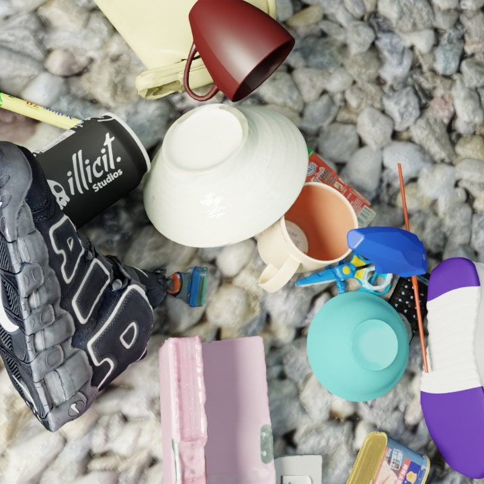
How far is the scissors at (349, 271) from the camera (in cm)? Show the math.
Edges: (296, 281), (390, 284)
Actual span across the line of sight ≈ 10.7 cm
Span in pixels = √((390 − 296)² + (284 − 281)²) = 94 px
Focal length ≈ 620 px
Depth = focal length × actual span ÷ span in pixels = 620 × 10.7 ÷ 94 = 70.6 cm
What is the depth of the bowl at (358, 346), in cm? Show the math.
Edges: (358, 290), (358, 401)
Actual span across the line of sight ≈ 12.0 cm
Span in pixels = 401 − 290 = 111 px
Depth = focal length × actual span ÷ span in pixels = 620 × 12.0 ÷ 111 = 67.0 cm
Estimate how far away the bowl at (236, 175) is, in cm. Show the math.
Edges: (146, 178), (306, 177)
Actual span across the line of sight ≈ 15.6 cm
Span in pixels = √((306 − 146)² + (178 − 177)²) = 160 px
Depth = focal length × actual span ÷ span in pixels = 620 × 15.6 ÷ 160 = 60.5 cm
